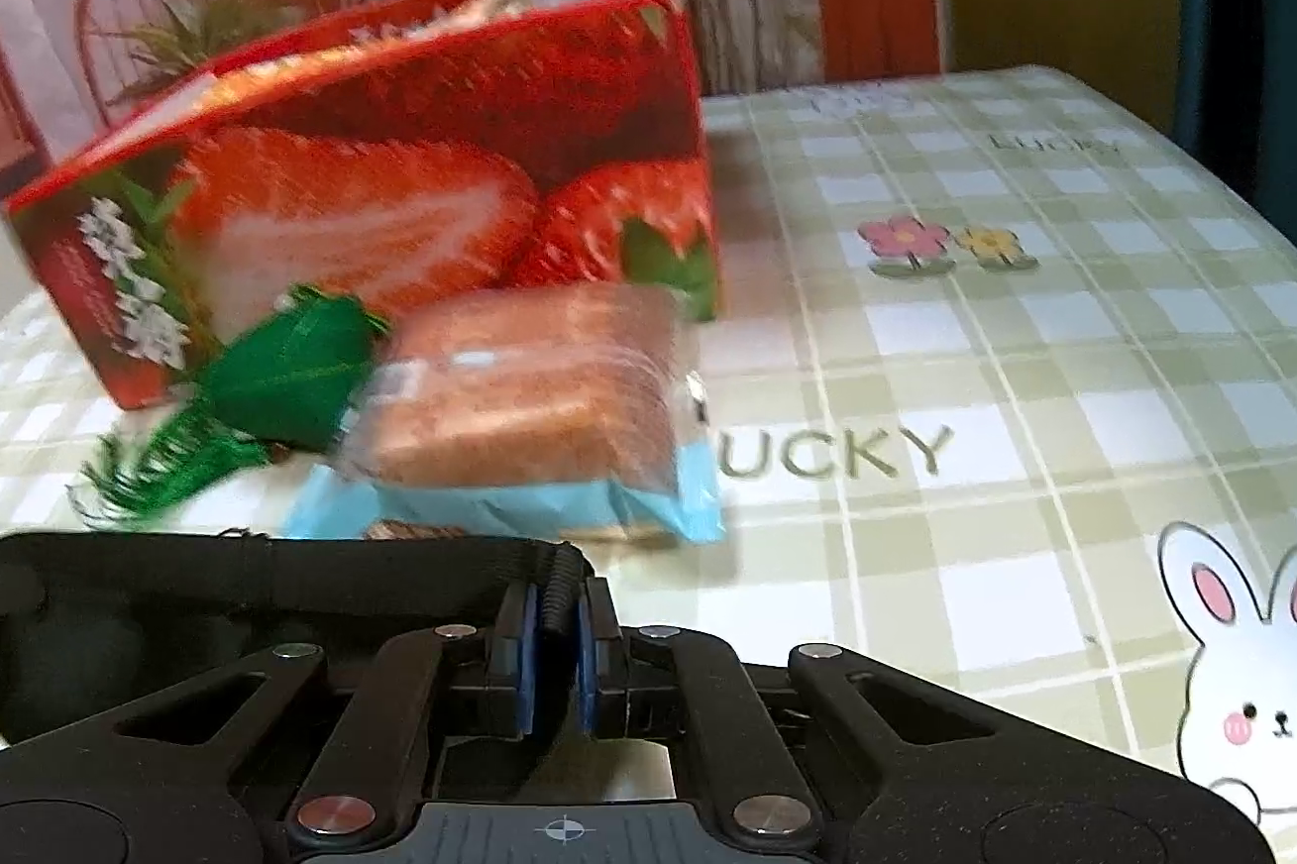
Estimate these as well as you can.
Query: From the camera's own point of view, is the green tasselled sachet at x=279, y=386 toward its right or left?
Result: left
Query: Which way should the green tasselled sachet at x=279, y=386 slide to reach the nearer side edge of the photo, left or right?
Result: left
